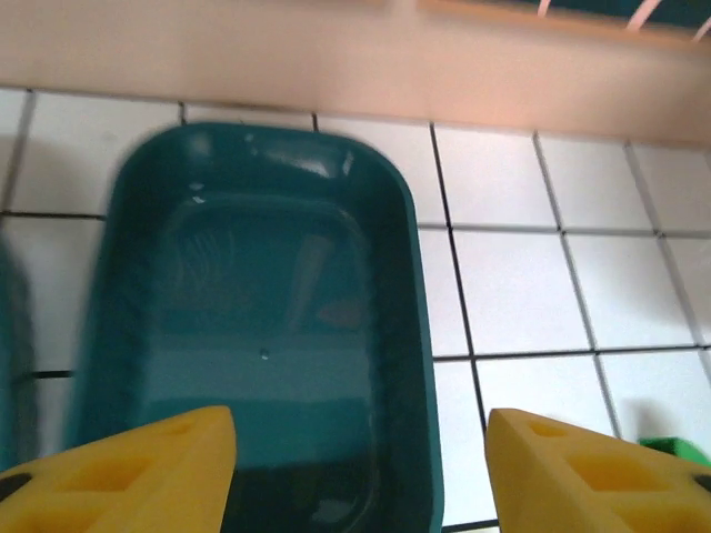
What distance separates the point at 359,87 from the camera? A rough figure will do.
33 centimetres.

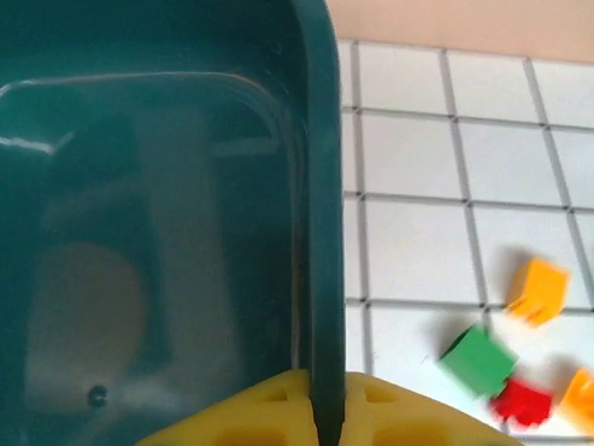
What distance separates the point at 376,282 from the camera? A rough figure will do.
39 centimetres.

